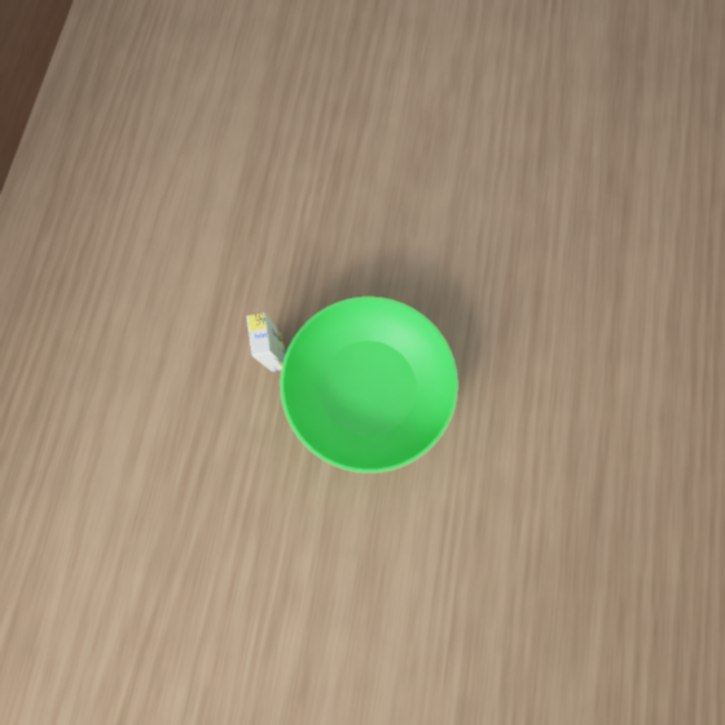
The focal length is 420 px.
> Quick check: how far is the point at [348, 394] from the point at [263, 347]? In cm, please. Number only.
10.2
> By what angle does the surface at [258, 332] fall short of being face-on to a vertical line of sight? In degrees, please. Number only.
0
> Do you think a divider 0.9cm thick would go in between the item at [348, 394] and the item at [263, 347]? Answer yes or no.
no
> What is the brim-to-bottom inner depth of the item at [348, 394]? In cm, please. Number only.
4.1
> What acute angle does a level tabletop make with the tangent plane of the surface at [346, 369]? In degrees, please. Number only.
0
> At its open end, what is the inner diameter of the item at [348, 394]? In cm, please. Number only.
14.7
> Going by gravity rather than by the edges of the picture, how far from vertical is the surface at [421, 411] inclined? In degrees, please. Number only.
53
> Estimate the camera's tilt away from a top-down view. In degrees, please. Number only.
11
